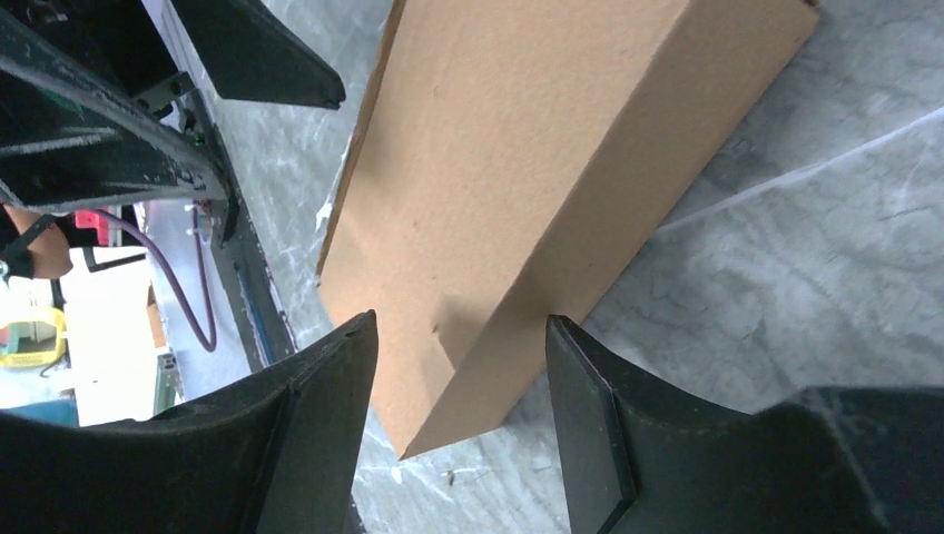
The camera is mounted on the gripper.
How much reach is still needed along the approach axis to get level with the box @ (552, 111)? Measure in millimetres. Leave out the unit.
20
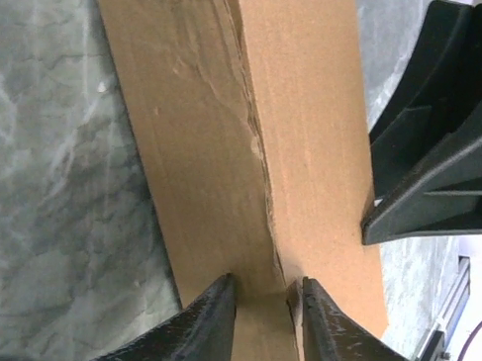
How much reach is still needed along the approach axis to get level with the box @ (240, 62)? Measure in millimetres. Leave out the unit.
32
